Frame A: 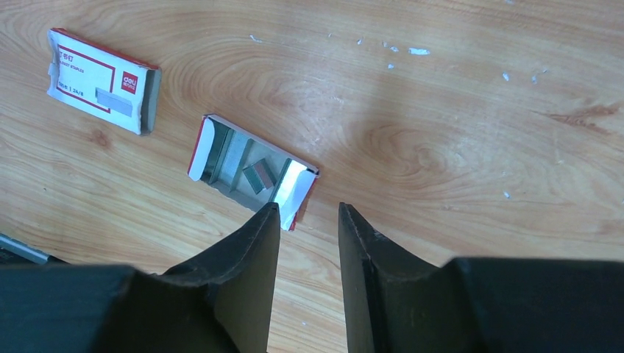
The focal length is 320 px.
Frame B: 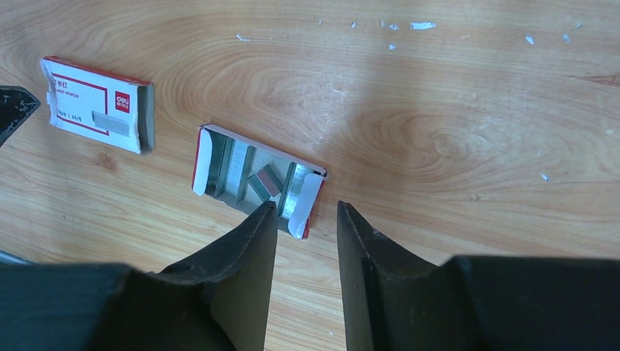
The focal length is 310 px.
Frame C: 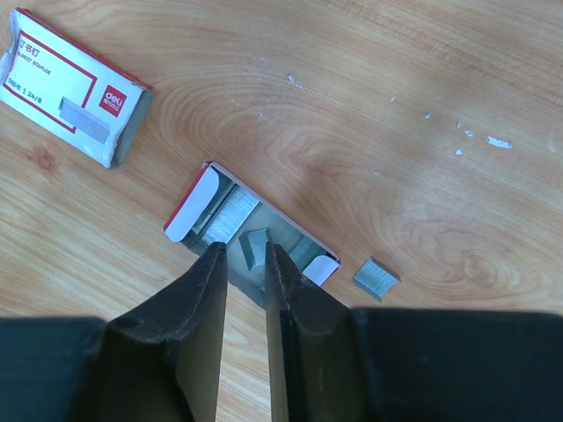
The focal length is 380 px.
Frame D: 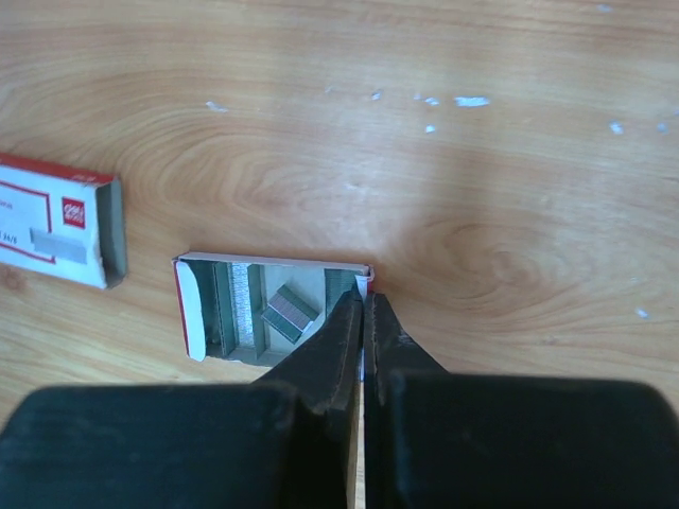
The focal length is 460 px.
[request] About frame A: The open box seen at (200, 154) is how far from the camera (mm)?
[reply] Around 174 mm.
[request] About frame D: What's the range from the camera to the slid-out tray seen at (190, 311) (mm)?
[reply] Around 162 mm.
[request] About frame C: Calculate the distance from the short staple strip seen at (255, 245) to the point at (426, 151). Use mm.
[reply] Around 78 mm.
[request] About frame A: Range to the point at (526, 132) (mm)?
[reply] Around 138 mm.
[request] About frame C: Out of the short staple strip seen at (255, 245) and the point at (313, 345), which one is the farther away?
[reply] The short staple strip seen at (255, 245).
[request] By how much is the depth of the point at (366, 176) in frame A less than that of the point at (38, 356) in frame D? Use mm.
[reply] 44 mm.
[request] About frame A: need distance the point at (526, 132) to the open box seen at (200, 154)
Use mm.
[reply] Around 160 mm.
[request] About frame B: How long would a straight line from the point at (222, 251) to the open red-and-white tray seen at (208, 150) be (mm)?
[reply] Around 82 mm.
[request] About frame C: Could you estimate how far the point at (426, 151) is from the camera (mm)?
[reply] Around 150 mm.
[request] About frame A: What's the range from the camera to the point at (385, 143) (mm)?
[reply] Around 156 mm.
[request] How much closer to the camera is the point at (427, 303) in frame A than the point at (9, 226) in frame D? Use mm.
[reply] 130 mm.
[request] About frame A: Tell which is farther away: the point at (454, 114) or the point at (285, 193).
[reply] The point at (285, 193).
